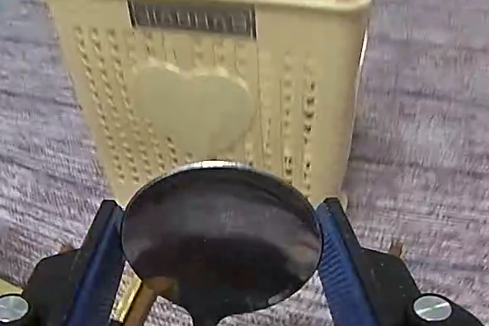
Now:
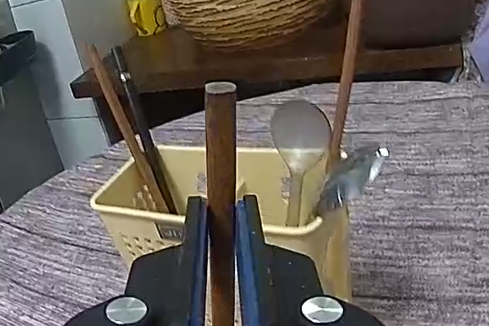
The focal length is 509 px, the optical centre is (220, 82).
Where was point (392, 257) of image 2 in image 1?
[376, 119]
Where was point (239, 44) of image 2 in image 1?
out of view
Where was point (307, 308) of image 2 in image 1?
on the gripper
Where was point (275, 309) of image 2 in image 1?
on the gripper
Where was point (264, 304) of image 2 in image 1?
on the gripper
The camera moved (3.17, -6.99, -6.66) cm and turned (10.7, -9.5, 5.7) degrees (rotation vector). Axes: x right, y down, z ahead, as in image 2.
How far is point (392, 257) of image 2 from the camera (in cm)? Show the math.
Same point in image 1: (376, 119)
Lens distortion: too large to triangulate
Depth by eye ≈ 38.9 cm
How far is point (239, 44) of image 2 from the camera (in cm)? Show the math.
Same point in image 1: out of view, so can't triangulate
Depth by eye ≈ 97.4 cm
